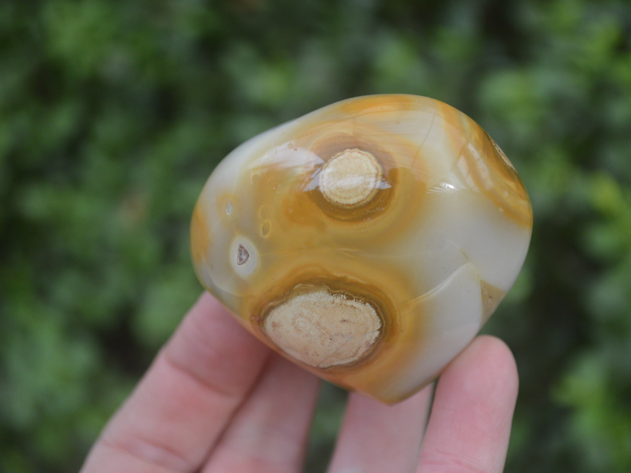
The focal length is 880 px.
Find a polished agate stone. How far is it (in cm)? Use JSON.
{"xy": [365, 240], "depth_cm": 17.7}
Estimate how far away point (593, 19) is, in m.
0.245
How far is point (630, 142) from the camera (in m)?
0.236
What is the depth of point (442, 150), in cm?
17.9
